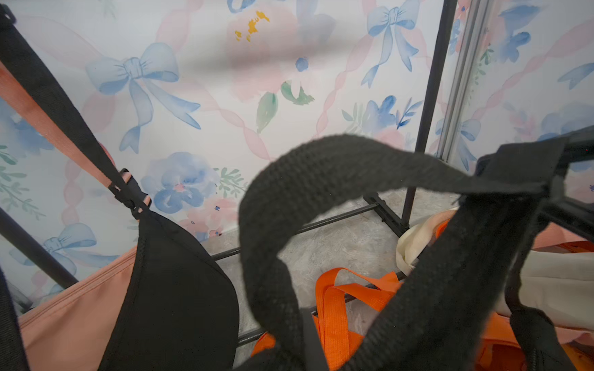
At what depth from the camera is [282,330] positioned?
0.235 feet

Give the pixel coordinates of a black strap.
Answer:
(329, 164)

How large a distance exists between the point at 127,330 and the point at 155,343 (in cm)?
3.9

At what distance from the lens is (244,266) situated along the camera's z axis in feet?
0.213

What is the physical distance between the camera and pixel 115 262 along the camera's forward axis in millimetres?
367

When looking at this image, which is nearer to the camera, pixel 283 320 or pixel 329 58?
pixel 283 320

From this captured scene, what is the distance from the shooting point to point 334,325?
0.360 metres

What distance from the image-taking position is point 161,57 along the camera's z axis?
41.3cm

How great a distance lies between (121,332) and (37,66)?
29.4 cm

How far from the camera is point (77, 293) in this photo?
1.029 ft

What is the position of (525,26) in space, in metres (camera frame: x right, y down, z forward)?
(0.523, -0.340, 0.522)

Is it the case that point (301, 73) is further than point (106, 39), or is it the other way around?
point (301, 73)

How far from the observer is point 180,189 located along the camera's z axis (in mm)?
527

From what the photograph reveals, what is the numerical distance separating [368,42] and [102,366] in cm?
71.0

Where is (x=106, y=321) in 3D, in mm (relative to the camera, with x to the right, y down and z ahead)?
(-262, 176, 313)

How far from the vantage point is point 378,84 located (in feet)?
1.956

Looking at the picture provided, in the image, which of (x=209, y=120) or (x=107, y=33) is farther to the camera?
(x=209, y=120)

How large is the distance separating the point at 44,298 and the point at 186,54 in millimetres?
583
